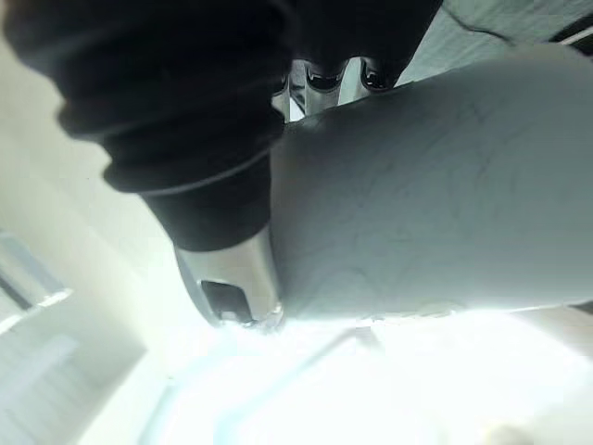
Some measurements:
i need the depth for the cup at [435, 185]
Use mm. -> 78 millimetres
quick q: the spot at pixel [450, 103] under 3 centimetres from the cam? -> no
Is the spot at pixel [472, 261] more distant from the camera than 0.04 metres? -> yes
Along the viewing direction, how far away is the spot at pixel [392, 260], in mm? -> 86 millimetres
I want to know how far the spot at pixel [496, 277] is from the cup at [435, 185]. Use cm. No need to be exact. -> 3 centimetres
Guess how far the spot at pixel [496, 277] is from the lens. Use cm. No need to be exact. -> 8 centimetres
